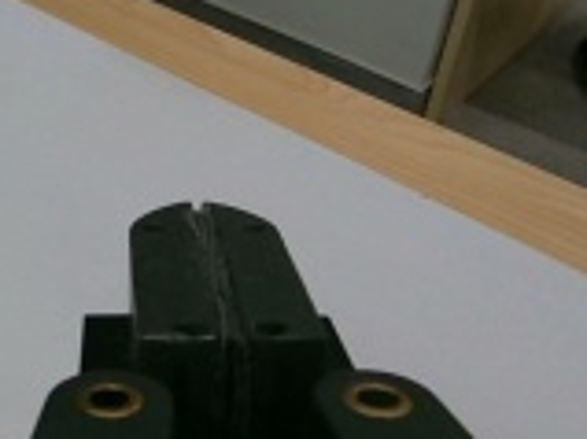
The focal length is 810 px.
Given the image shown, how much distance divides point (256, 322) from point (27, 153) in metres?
0.338

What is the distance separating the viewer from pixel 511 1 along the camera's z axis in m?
1.668

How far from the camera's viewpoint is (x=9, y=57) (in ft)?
1.497

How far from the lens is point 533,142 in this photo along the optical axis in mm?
1629

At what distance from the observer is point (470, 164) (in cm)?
47.5

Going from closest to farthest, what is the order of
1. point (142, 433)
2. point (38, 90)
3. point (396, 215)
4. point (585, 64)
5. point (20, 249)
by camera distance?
point (142, 433)
point (20, 249)
point (396, 215)
point (38, 90)
point (585, 64)

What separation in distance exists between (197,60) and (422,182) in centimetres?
16.8

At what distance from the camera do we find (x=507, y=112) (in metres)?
1.706

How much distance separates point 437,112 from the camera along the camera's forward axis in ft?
5.226

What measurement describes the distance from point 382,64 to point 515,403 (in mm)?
1325

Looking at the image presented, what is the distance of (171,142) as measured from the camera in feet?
1.360

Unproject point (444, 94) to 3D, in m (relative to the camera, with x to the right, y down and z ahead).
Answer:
(0.271, -0.234, 1.581)

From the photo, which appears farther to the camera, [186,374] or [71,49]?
[71,49]

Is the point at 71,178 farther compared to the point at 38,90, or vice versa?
the point at 38,90

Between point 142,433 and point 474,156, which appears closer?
point 142,433

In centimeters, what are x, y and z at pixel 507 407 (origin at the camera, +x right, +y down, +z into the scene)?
(7.6, 6.9, 31.7)

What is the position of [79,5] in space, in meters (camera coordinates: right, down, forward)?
(-0.154, -0.155, 0.562)

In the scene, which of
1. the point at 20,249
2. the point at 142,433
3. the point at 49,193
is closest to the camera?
the point at 142,433

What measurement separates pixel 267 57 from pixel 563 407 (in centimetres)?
30.2

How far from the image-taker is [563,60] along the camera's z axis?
190.7 cm

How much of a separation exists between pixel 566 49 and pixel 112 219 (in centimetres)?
177.0

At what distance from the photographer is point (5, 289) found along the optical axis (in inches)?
12.47

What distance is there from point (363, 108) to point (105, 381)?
446 millimetres
